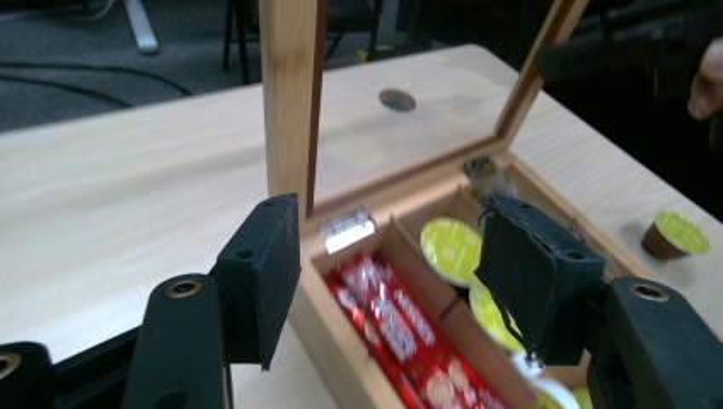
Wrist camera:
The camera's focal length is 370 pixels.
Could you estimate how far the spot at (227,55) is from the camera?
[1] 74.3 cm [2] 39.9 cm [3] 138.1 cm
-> 3
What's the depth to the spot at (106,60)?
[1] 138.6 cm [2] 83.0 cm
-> 1
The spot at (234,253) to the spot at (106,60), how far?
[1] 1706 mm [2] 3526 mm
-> 1
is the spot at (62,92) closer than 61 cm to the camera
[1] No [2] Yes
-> 1
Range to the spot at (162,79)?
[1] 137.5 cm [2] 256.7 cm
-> 1
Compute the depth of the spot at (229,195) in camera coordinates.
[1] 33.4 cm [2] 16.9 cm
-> 1
